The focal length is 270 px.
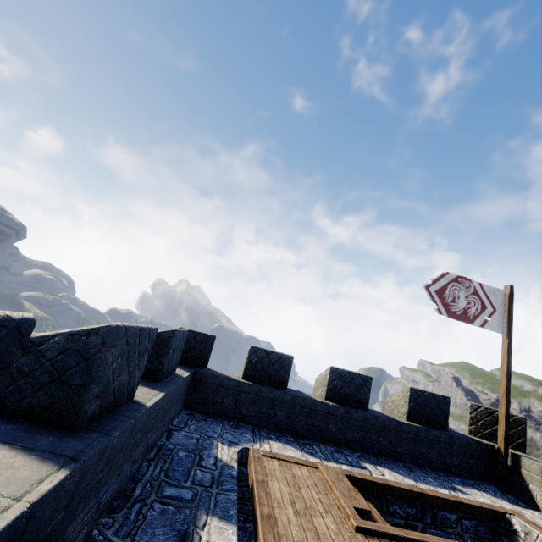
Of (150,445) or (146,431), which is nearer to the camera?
(146,431)

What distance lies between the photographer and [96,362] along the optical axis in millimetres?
2551

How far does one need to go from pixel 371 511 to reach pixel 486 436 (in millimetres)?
6446

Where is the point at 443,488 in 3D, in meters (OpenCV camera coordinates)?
(4.05, 5.11, 6.38)

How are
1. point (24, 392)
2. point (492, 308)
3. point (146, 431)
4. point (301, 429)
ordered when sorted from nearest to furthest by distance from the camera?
1. point (24, 392)
2. point (146, 431)
3. point (301, 429)
4. point (492, 308)

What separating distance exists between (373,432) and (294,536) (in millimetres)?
5064

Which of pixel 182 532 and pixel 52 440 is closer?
pixel 52 440

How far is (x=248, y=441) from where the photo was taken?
6.10 meters

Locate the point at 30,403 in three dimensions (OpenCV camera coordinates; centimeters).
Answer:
(-214, 118, 241)

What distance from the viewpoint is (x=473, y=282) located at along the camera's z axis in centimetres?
844

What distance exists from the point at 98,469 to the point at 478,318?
9.76 meters

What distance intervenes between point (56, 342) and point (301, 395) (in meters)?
6.50

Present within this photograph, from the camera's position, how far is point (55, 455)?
201 centimetres

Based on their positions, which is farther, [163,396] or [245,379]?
[245,379]

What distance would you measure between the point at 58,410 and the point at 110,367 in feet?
1.64

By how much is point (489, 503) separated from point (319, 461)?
4162 millimetres

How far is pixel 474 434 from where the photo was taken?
27.8 feet

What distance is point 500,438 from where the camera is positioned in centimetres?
754

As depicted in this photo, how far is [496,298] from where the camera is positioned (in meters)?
8.47

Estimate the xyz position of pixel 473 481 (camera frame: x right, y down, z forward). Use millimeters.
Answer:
(5607, 5818, 7492)

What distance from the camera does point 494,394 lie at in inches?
3115

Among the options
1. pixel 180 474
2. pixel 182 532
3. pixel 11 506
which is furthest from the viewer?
pixel 180 474

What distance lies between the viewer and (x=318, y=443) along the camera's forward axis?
727cm
